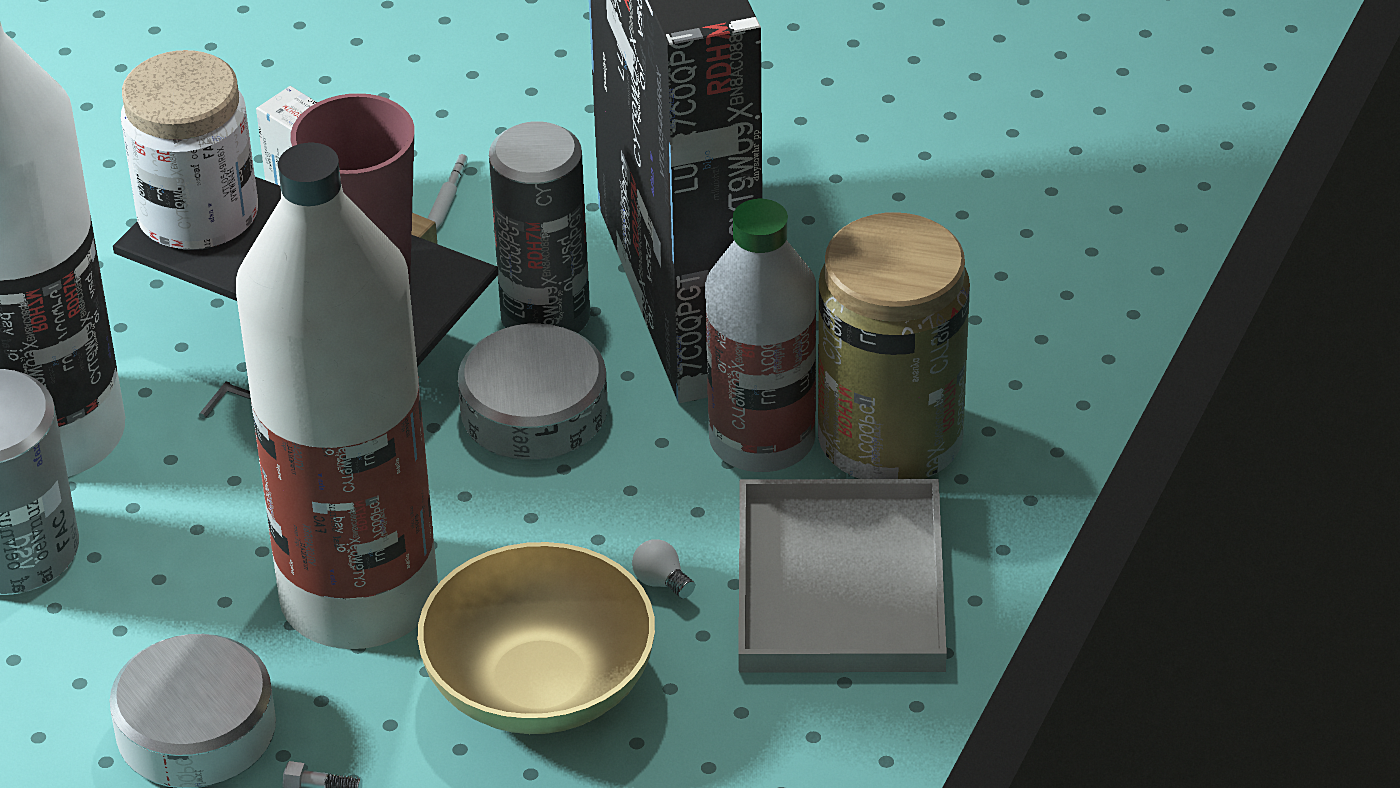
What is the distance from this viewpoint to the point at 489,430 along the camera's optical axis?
7.062 feet

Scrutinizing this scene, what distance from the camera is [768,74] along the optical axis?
2.41 meters

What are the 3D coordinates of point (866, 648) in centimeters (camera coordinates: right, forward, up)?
(9.0, 205.3, -13.8)

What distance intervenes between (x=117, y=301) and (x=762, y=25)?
465 millimetres

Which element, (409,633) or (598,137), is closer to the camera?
(409,633)

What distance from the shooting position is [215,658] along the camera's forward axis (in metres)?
2.01

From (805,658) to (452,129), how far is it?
50.4 cm

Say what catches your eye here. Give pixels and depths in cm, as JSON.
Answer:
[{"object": "can", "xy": [533, 391], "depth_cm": 215.5}, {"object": "bowl", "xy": [536, 636], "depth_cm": 206.2}]

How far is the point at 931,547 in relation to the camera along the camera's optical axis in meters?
2.11

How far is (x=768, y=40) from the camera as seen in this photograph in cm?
243.4

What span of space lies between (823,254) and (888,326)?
0.23 meters

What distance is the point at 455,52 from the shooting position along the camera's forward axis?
243.1cm

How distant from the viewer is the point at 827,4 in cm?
246.0

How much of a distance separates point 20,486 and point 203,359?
0.21 m

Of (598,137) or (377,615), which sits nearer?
(377,615)

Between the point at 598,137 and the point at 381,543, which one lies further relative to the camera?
the point at 598,137

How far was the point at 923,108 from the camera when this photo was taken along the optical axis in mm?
2383

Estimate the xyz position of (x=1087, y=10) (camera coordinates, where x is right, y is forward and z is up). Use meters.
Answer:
(0.250, 2.450, 0.248)
